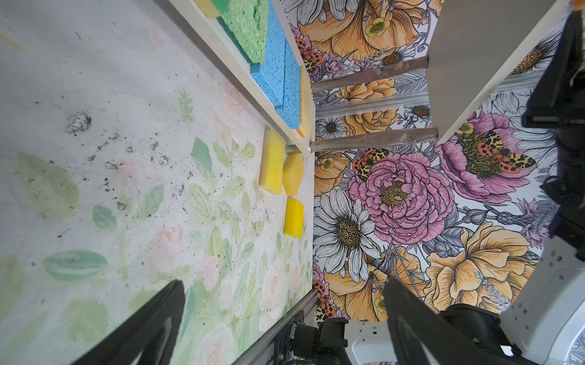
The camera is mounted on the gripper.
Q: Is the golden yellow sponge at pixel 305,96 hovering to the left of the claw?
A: nope
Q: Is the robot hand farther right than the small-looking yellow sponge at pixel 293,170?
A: nope
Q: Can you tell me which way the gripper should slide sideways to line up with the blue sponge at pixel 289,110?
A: right
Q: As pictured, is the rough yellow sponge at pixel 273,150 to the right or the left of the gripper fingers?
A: left
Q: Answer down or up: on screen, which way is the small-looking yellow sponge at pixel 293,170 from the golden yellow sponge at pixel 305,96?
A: down
